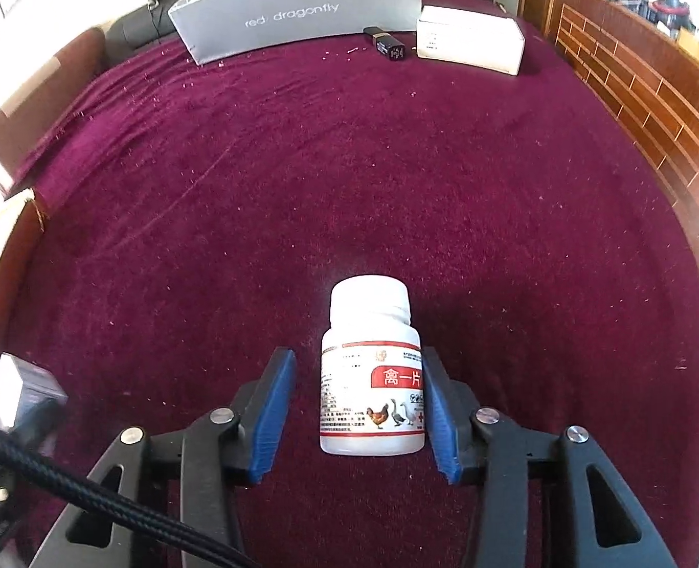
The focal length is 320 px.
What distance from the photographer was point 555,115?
0.618 ft

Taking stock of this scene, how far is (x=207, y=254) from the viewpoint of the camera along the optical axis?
0.162 m

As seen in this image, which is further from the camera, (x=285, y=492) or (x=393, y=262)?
(x=393, y=262)

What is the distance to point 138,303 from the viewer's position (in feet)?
0.505

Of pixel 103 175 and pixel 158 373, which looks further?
pixel 103 175

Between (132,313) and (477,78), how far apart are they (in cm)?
31.9

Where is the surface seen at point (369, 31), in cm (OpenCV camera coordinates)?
(2.0, -26.8, 25.3)

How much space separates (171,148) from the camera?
21.8 cm

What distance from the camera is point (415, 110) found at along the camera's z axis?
0.199 meters

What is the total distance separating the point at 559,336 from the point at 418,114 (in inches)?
6.73

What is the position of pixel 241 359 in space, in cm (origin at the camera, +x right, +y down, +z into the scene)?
(-4.9, 3.4, 13.4)

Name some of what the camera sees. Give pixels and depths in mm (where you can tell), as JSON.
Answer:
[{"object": "large grey box", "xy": [297, 3]}, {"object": "white pill bottle", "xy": [373, 376], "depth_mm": 92}, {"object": "smaller white box", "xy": [471, 39], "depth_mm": 205}]

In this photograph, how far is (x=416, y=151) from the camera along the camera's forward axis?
0.179 meters

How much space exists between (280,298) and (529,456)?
0.121 metres

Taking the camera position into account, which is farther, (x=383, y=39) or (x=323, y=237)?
(x=383, y=39)

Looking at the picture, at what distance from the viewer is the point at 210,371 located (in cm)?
13.3

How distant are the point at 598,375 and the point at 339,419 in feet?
0.396

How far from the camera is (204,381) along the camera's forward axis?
0.131 metres
